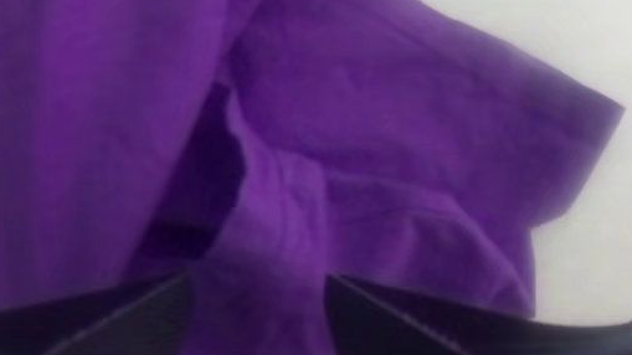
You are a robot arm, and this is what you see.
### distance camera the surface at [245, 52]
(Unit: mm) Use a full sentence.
Relative to the camera, the surface at [245, 52] sits at a depth of 159 mm.

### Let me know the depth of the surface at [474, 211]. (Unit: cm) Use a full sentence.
From the viewpoint of this photo, the surface at [474, 211] is 15.8 cm away.

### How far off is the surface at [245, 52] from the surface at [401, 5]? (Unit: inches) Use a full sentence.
A straight line from the surface at [401, 5] to the surface at [245, 52] would be 2.6 in long.

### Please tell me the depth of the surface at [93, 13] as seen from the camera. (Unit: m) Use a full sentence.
The camera sees the surface at [93, 13] at a depth of 0.108 m.

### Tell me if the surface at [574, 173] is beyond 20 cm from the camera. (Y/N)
N

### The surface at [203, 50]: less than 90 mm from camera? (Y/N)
N

